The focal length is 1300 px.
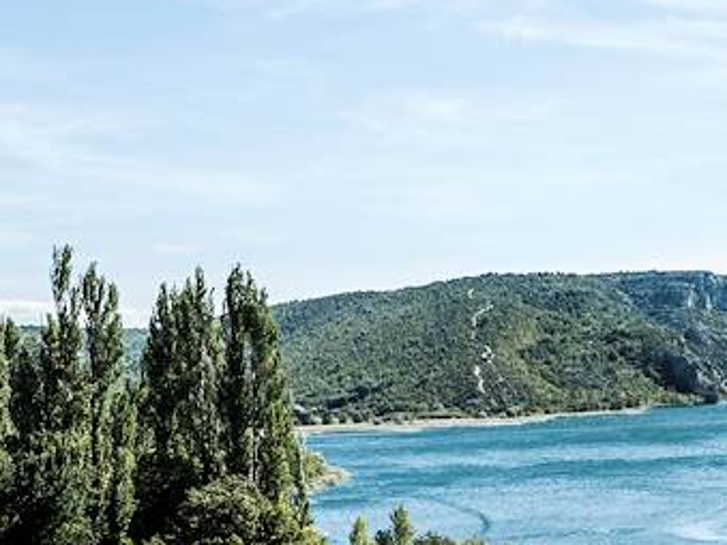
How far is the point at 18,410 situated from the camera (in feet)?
147

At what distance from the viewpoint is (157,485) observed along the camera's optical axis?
152 feet

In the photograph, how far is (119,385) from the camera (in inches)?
1931

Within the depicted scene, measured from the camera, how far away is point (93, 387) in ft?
148

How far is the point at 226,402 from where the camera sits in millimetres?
50685

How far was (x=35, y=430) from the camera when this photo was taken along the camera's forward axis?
44118mm

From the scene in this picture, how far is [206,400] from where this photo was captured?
5022cm

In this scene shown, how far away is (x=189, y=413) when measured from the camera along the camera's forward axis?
50.1 metres

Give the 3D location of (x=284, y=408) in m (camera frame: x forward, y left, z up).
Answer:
(51.35, 3.18, -5.43)

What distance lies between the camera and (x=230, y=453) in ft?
166
